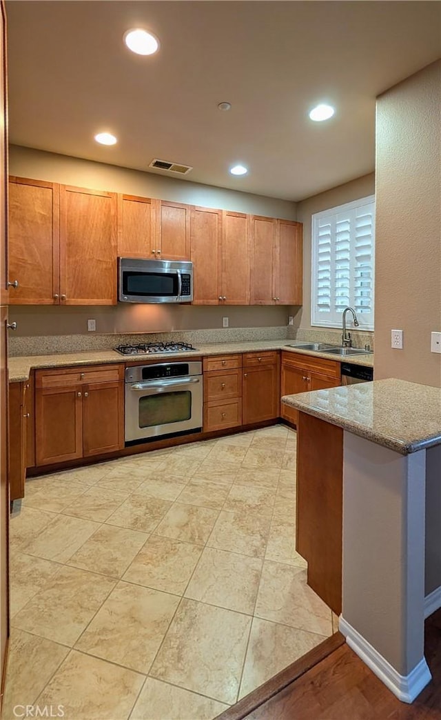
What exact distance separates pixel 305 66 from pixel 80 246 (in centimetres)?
223

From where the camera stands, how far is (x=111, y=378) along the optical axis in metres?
3.28

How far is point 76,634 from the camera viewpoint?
1559 mm

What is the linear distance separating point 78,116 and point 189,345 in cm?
220

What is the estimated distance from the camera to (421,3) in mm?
1660

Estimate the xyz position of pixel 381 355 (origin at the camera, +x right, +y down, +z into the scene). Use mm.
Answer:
(1044, -29, 2439)

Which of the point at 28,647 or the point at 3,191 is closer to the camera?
the point at 3,191

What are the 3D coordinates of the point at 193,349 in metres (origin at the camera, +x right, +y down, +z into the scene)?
(-0.27, -0.11, 3.88)

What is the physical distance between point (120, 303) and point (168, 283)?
562 mm

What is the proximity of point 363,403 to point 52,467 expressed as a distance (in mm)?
2623

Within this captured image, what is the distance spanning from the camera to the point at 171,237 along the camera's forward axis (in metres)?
3.81

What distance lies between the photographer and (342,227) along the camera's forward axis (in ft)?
13.4

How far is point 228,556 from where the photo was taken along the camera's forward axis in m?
2.06

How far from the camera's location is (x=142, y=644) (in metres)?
1.52

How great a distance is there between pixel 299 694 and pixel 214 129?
3.30 meters

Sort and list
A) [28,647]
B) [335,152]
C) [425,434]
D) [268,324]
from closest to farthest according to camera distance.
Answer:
[425,434] → [28,647] → [335,152] → [268,324]

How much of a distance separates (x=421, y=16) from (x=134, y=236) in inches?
102

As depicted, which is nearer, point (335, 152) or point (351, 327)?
point (335, 152)

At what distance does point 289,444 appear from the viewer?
3.75 meters

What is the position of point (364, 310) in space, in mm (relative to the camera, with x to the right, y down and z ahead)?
(1501, -519, 3906)

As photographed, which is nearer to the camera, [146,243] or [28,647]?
[28,647]

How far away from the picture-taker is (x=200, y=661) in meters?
1.44

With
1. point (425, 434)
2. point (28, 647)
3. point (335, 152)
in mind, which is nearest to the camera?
point (425, 434)
